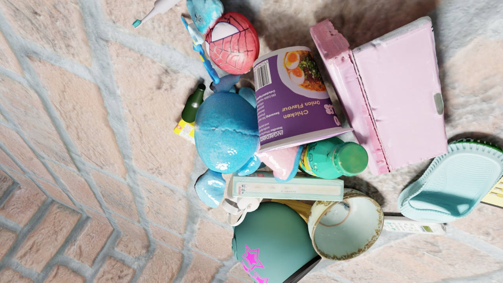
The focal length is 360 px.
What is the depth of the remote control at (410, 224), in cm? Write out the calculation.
Opposite edges: (383, 222), (445, 227)
Real size across the view: about 13.3 cm
Size in pixels = sqrt((445 - 383)^2 + (227 - 222)^2) = 62 px
Depth = focal length * real size / size in pixels = 360 * 13.3 / 62 = 77.2 cm
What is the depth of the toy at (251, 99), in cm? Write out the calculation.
Opposite edges: (234, 86), (264, 166)
Real size across the view: about 15.9 cm
Size in pixels = sqrt((264 - 234)^2 + (166 - 86)^2) = 85 px
Depth = focal length * real size / size in pixels = 360 * 15.9 / 85 = 67.3 cm
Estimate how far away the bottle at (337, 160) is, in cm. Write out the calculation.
Opposite edges: (300, 157), (368, 157)
Real size across the view: about 10.7 cm
Size in pixels = 368 - 300 = 68 px
Depth = focal length * real size / size in pixels = 360 * 10.7 / 68 = 56.6 cm
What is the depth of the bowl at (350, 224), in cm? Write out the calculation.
Opposite edges: (307, 223), (383, 223)
Real size across the view: about 16.3 cm
Size in pixels = 383 - 307 = 76 px
Depth = focal length * real size / size in pixels = 360 * 16.3 / 76 = 77.2 cm
